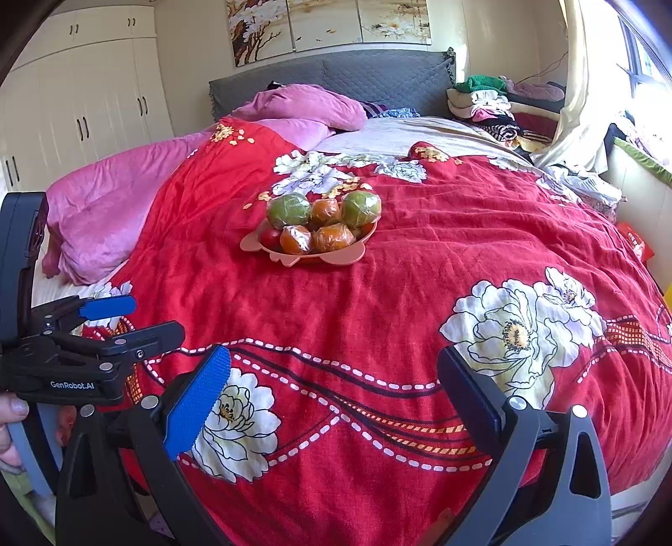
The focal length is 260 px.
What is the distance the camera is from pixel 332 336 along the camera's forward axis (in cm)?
20.2

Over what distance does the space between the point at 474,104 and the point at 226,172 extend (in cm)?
162.2

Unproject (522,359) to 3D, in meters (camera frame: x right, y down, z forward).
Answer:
(0.136, 0.059, 0.141)

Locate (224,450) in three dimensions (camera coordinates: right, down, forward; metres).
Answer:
(-0.075, 0.121, 0.137)

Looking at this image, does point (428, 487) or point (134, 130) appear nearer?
point (428, 487)

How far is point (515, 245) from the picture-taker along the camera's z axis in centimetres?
24.3

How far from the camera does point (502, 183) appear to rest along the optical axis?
1.366 feet

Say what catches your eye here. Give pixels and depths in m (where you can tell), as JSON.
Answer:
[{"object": "pink pillow", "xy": [311, 105], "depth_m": 0.876}, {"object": "pink plate", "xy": [252, 244], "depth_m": 0.305}, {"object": "pink blanket", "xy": [105, 210]}]

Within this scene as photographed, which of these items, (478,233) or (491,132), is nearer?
(478,233)

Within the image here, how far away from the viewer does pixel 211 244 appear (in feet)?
1.110

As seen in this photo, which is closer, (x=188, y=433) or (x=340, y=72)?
(x=188, y=433)

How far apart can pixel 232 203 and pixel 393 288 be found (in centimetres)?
35.6

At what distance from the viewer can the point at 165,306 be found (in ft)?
0.786

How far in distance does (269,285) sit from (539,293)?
0.884ft

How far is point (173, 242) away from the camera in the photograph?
0.364m

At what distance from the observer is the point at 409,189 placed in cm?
38.2

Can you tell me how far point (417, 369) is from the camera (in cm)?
16.8

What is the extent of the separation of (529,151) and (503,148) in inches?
32.51
